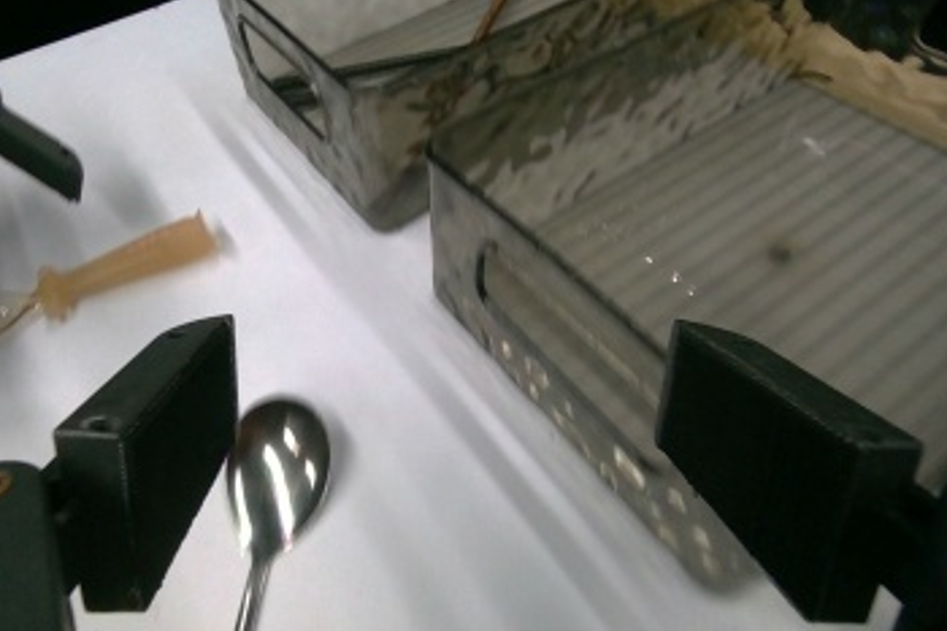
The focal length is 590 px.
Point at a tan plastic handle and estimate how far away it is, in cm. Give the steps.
Location: (179, 245)
Endpoints: (38, 300), (204, 228)
Apparent size = √((204 - 38)² + (300 - 228)²) = 181 px
Physical size ≈ 7.8 cm
Depth = focal length × physical size / apparent size = 590 × 7.8 / 181 = 25.4 cm
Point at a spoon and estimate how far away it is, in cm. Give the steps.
Location: (280, 453)
Endpoints: (234, 514), (312, 514)
Apparent size = 312 - 234 = 78 px
Physical size ≈ 2.6 cm
Depth = focal length × physical size / apparent size = 590 × 2.6 / 78 = 19.7 cm
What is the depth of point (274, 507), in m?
0.194
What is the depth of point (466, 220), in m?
0.188
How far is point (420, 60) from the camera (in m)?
0.346
